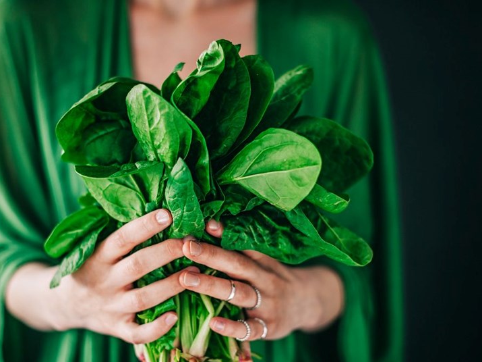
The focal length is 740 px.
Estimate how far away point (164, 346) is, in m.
0.69
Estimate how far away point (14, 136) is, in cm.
85.2
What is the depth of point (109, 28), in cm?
84.6
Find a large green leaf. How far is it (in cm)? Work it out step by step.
Pixel: (225, 104)
Edges: (214, 159), (236, 48)
Size in pixels = sqrt((236 - 214)**2 + (159 - 48)**2) = 113 px
Real size ~ 9.7 cm
Distance from the camera = focal length * real size / size in pixels = 740 * 9.7 / 113 = 63.5 cm
